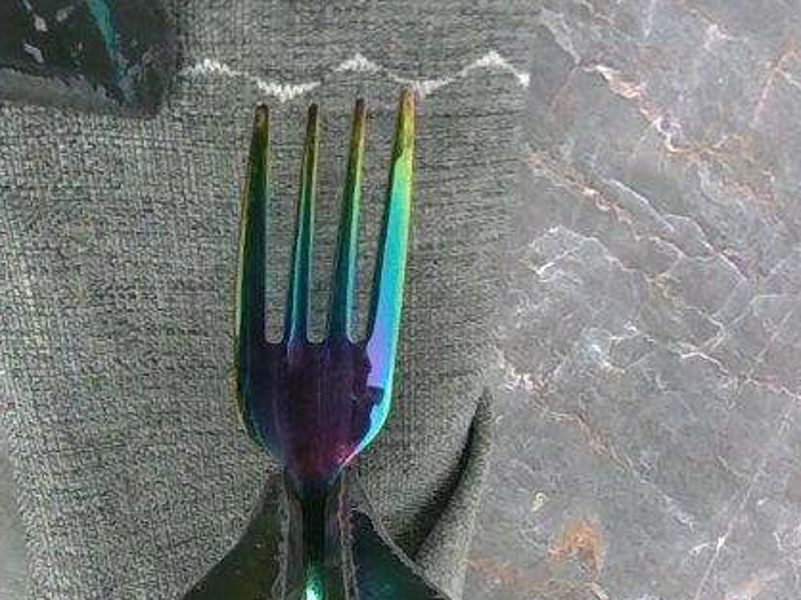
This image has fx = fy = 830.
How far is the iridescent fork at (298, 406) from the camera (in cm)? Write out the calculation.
Actual size ~ 2.2 cm
Opposite edges: (237, 402), (388, 413)
Size in the image = sqrt((388 - 237)**2 + (413 - 402)**2) = 151 px
Distance from the camera = focal length * actual size / size in the image = 830 * 2.2 / 151 = 12.1 cm
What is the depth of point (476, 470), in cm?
16.1
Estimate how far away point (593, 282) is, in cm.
18.4
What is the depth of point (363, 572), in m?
0.097
